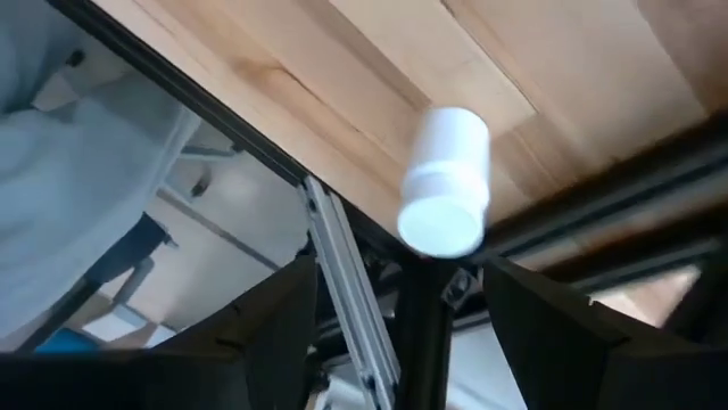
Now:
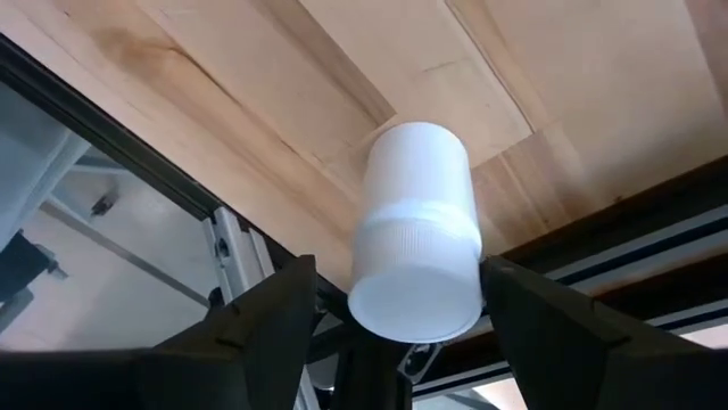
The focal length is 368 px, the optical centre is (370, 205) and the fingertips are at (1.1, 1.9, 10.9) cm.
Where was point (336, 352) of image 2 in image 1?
[397, 289]
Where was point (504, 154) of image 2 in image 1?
[516, 128]
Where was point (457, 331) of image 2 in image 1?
[469, 249]
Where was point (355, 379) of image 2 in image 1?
[407, 312]
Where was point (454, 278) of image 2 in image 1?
[465, 211]
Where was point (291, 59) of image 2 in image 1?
[356, 68]
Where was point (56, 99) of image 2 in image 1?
[204, 106]
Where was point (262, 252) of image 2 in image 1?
[339, 209]
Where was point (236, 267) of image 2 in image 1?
[322, 220]
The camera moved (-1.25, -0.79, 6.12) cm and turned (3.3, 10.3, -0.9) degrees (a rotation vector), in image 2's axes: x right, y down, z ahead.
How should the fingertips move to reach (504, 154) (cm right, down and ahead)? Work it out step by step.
Match in image 1: (516, 128)
Lens distortion: small
Corrected for the turn = (516, 128) rotated by (-3.3, -10.3, 0.9) degrees = (444, 155)
Shift in x = 444 − 504 = -60 px
Pixels from centre = 444 − 370 = 74 px
Depth = (focal length × move right − pixels from centre × move ahead) ÷ shift = (368 × (-1.25) − 74 × 6.12) ÷ (-60) = (-460 − 452.88) ÷ (-60) = -912.88 ÷ (-60) = 15.2 cm
Right of the camera = (x − centre x) × depth ÷ focal length = (504 − 370) × 15.2 ÷ 368 = 5.5 cm
Down from the camera = (y − centre y) × depth ÷ focal length = (154 − 205) × 15.2 ÷ 368 = -2.1 cm
From the fingertips = (right, down, depth) − fingertips = (5.5, -2.1, 15.2) − (1.1, 1.9, 10.9) = (4.4, -4.0, 4.3) cm
Between the fingers? no
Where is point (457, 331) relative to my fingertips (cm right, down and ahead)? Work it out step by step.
Match in image 1: (469, 249)
Lens distortion: small
Corrected for the turn = (469, 249) rotated by (-3.3, -10.3, 0.9) degrees = (400, 270)
Shift in y = 270 − 331 = -61 px
Pixels from centre = 270 − 205 = 65 px
Depth = (focal length × move down − pixels from centre × move ahead) ÷ shift = (368 × (-0.79) − 65 × 6.12) ÷ (-61) = (-290.72 − 397.8) ÷ (-61) = -688.52 ÷ (-61) = 11.3 cm
Right of the camera = (x − centre x) × depth ÷ focal length = (457 − 370) × 11.3 ÷ 368 = 2.7 cm
Down from the camera = (y − centre y) × depth ÷ focal length = (331 − 205) × 11.3 ÷ 368 = 3.9 cm
From the fingertips = (right, down, depth) − fingertips = (2.7, 3.9, 11.3) − (1.1, 1.9, 10.9) = (1.6, 2.0, 0.4) cm
Between the fingers? no
